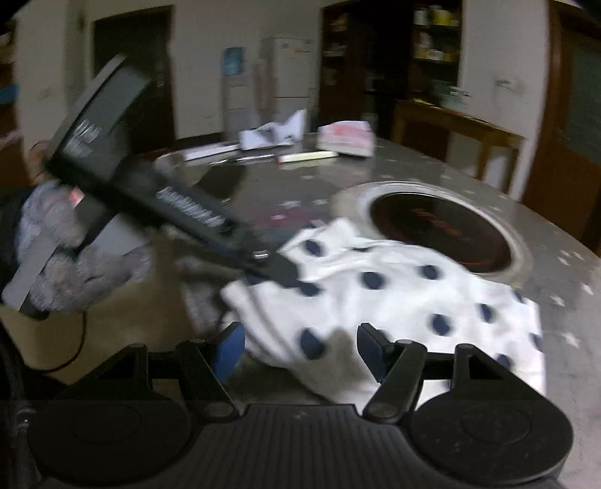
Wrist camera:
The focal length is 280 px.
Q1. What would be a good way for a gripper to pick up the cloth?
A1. Pinch a raised fold or edge gently and lift slowly so the fabric doesn't slip or snag.

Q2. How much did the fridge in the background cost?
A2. Can't tell from the photo.

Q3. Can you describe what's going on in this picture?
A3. A gripper device on the left reaches toward a white cloth with dark dots on a grey star-patterned table, with another gripper's black jaws along the bottom and a room with a fridge and wooden furniture behind.

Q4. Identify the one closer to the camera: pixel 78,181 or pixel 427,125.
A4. pixel 78,181

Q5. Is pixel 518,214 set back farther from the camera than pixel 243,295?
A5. yes

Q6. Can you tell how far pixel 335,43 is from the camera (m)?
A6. about 2.97 m

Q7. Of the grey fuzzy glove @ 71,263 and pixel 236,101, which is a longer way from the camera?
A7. pixel 236,101

